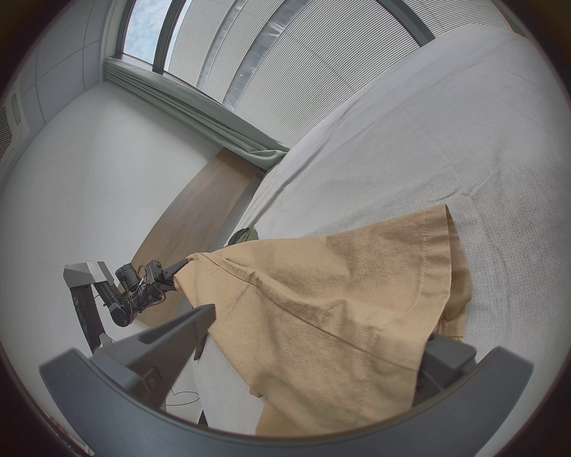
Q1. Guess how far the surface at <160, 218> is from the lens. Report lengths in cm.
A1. Somewhere near 84.0 centimetres.

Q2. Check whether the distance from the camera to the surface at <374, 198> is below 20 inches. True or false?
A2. True

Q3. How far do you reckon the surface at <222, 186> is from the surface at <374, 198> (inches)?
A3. 46.7 inches or so.

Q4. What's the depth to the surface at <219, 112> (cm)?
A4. Around 97.7 centimetres.

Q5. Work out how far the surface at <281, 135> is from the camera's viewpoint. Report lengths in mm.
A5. That's 1136 millimetres.

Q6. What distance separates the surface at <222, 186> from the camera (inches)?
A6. About 45.6 inches from the camera.

